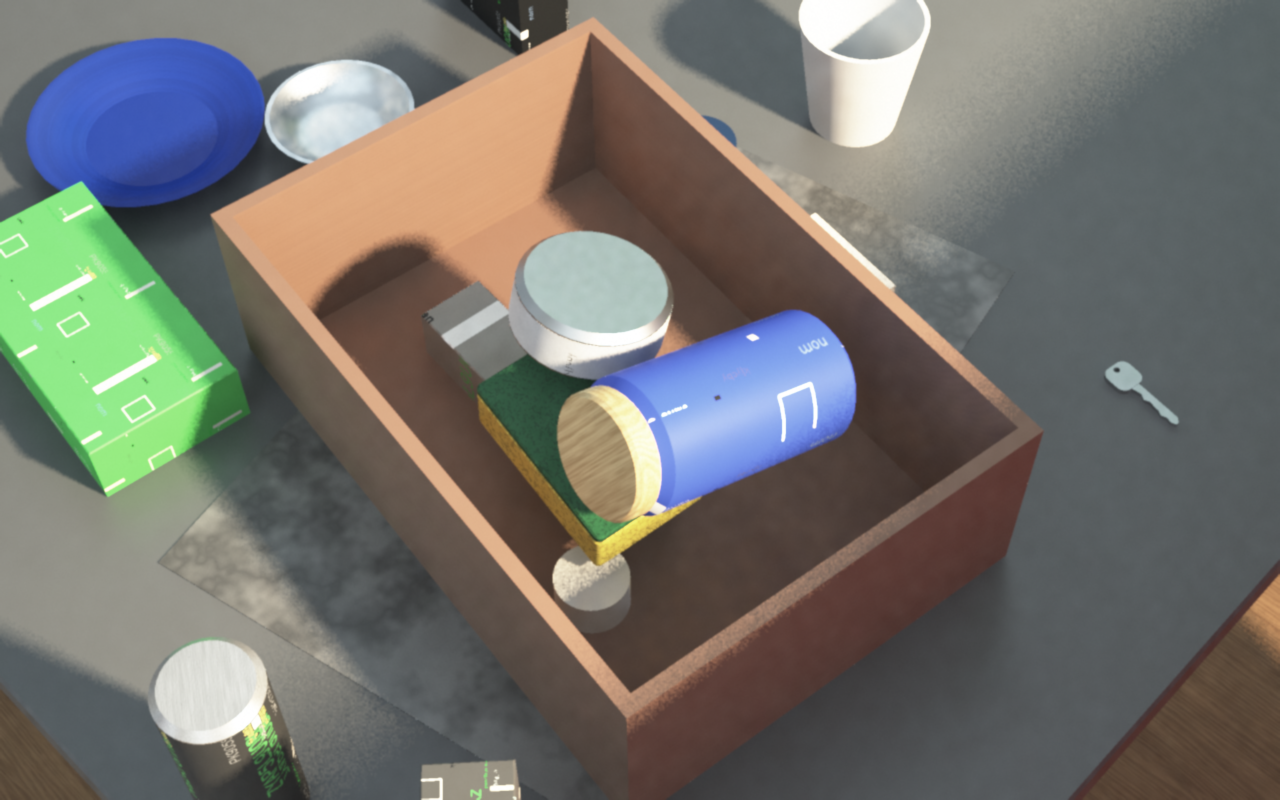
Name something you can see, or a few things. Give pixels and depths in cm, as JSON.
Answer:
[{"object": "bowl", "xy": [333, 107], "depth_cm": 120.2}, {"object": "cup", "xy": [855, 86], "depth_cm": 112.8}]

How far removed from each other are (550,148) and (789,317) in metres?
0.259

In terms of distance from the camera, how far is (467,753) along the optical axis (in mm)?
932

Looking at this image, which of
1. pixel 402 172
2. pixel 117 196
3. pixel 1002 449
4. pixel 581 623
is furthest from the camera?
pixel 117 196

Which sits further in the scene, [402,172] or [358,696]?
[402,172]

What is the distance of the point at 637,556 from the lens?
0.996 meters

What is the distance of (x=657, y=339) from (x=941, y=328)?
22.3cm

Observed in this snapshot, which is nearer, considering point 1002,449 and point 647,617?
point 1002,449

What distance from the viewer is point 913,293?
3.639ft

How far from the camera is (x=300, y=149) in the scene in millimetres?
1176

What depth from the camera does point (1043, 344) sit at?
108.6 centimetres

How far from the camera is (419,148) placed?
104.8 centimetres

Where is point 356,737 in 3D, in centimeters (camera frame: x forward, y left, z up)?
(93.7, 14.7, -17.5)

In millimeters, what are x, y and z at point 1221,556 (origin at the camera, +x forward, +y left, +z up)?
(999, -321, -86)

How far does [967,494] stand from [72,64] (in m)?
0.702

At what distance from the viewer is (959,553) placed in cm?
94.7

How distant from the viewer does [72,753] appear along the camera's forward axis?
36.74 inches

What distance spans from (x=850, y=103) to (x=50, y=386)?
514mm
